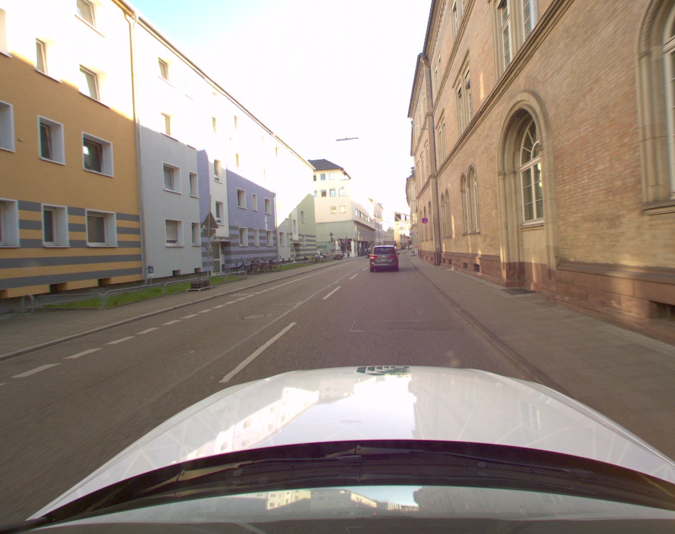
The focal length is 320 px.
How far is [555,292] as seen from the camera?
249 inches

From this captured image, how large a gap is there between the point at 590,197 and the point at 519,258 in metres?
4.20

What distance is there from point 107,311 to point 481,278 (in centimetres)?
1196

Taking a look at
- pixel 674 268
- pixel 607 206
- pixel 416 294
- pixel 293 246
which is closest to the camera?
pixel 674 268

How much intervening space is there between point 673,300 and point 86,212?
16446 mm

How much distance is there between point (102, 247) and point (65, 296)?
3404 millimetres

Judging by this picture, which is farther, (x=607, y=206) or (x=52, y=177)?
(x=52, y=177)

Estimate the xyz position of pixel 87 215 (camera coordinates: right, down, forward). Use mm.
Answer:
(-9088, -1954, 13132)

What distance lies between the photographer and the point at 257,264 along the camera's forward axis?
2264 cm

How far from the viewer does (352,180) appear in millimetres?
63084

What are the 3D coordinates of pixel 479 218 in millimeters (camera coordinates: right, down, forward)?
(5478, -1835, 11660)

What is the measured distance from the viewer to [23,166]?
1084 cm

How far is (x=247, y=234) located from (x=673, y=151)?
23921 mm

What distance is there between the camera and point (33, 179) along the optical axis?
36.3ft

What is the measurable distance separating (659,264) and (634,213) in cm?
80

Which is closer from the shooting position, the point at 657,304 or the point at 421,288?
the point at 657,304

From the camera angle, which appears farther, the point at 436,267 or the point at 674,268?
the point at 436,267

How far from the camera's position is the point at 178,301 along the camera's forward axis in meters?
11.7

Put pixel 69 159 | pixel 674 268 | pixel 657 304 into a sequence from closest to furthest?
pixel 674 268 < pixel 657 304 < pixel 69 159

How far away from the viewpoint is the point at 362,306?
830cm

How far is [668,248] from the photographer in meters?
3.63

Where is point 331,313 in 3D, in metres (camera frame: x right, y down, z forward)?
(-0.09, 1.03, 7.52)

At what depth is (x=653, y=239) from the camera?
3.84m
